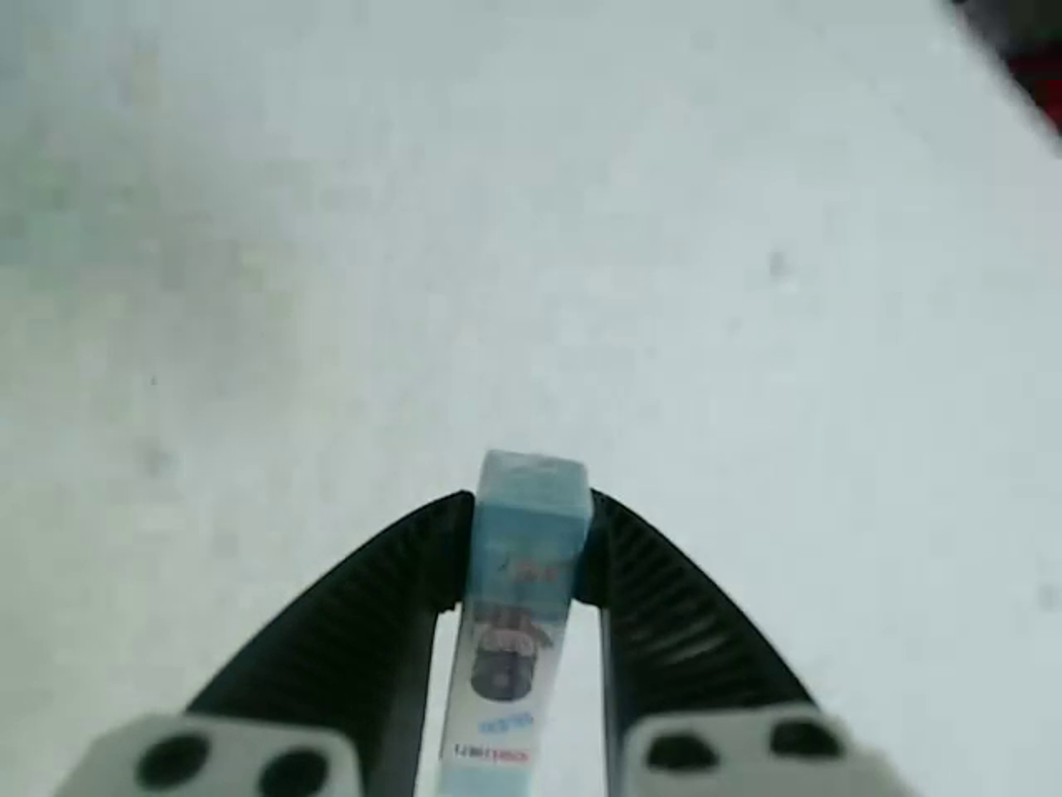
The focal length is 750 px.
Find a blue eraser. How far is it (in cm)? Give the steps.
Position in the image: (528, 550)
Opposite edges: (461, 621), (563, 636)
Size in the image = √((563 − 461)² + (636 − 621)²) = 103 px
Actual size ≈ 1.8 cm
Depth = focal length × actual size / size in the image = 750 × 1.8 / 103 = 13.1 cm
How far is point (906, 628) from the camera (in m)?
0.369
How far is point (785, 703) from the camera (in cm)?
8.6
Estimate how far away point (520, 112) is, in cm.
27.7
